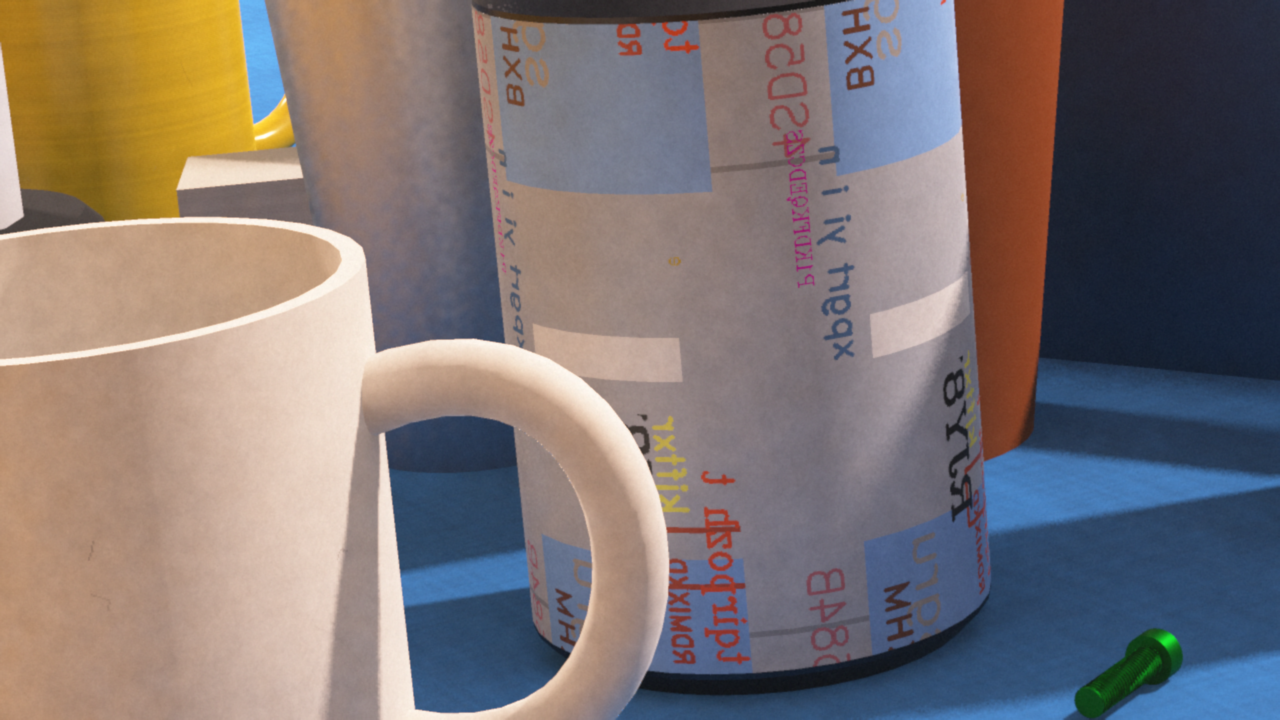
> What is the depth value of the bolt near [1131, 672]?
52 centimetres
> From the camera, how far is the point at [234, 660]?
44 centimetres
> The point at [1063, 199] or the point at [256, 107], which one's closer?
the point at [1063, 199]
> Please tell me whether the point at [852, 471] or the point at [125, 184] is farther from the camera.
the point at [125, 184]
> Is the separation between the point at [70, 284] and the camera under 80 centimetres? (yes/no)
yes
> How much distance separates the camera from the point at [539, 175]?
53 centimetres
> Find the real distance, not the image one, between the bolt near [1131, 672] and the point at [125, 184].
39 centimetres
